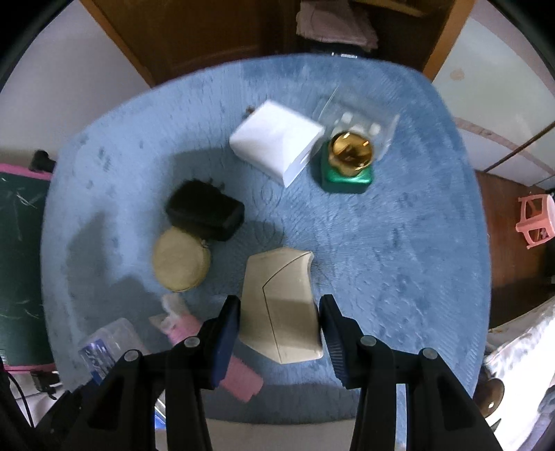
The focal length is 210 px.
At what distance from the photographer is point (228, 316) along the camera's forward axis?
0.308 feet

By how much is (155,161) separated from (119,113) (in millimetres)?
137

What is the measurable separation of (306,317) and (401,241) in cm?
9.5

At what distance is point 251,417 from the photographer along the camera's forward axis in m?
0.132

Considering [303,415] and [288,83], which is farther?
[288,83]

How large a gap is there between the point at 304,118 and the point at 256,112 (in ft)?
0.115

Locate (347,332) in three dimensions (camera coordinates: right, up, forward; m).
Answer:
(0.027, -0.036, 0.080)

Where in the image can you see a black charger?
(205,211)

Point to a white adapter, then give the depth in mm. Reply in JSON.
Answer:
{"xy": [277, 146], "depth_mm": 129}

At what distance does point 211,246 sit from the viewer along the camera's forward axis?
0.150 m

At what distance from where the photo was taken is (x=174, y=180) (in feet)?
0.523

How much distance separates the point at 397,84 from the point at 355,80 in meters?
0.050

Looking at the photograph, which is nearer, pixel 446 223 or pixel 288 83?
pixel 446 223

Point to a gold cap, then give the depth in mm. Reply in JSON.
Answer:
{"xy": [348, 162], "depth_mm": 120}

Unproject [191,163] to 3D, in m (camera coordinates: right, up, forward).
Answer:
(-0.075, 0.069, 0.160)

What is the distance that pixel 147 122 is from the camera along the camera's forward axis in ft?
0.566

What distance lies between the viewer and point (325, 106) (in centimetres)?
15.7

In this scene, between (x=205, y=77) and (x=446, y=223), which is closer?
(x=446, y=223)

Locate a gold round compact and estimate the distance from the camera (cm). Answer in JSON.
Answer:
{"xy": [180, 263], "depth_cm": 13.2}

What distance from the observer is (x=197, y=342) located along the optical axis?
7.4 cm

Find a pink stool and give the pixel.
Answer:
[535,222]

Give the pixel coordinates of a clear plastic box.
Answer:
(360, 117)

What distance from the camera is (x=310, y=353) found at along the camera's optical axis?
0.315ft
